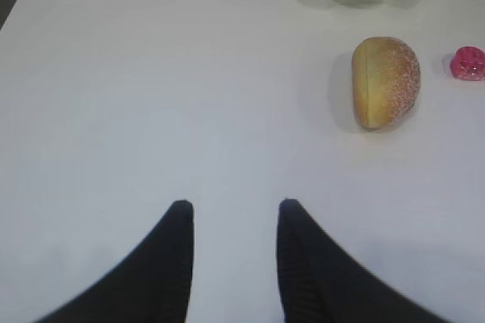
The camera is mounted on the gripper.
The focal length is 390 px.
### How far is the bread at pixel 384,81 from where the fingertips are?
Roughly 11.7 inches.

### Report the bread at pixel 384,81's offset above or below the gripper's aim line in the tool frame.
Down: 0.9 inches.

